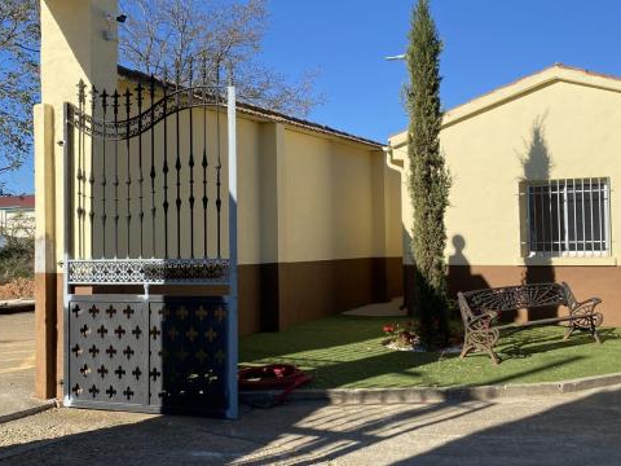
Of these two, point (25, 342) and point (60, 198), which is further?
point (25, 342)

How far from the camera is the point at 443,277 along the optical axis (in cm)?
1086

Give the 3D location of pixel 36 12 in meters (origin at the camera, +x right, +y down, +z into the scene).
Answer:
(-7.42, -5.98, 19.80)

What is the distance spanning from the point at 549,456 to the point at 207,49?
24.4 metres

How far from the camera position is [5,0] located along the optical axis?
19.0 meters

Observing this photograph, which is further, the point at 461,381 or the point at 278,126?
the point at 278,126

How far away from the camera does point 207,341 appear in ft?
23.8

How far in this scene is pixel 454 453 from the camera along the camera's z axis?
586 cm

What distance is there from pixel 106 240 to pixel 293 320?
228 inches

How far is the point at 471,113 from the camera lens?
45.1 feet

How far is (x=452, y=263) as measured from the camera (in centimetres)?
1404

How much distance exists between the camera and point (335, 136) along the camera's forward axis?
16.4 meters

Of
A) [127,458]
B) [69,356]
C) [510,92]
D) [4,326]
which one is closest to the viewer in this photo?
[127,458]

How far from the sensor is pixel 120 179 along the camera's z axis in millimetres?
9627

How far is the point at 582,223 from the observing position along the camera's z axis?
13075 mm

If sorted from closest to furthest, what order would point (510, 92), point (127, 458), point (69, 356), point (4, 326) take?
point (127, 458)
point (69, 356)
point (510, 92)
point (4, 326)

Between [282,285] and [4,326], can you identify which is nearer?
[282,285]

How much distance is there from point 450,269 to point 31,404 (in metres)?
8.51

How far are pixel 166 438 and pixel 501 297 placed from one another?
5922 mm

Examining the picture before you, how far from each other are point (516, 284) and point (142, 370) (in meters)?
8.15

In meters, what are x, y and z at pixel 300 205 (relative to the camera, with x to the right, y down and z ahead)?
(-0.20, -0.57, 14.97)

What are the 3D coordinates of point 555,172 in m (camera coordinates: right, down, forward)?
(4.41, -1.08, 13.08)

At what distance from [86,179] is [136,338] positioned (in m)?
1.89
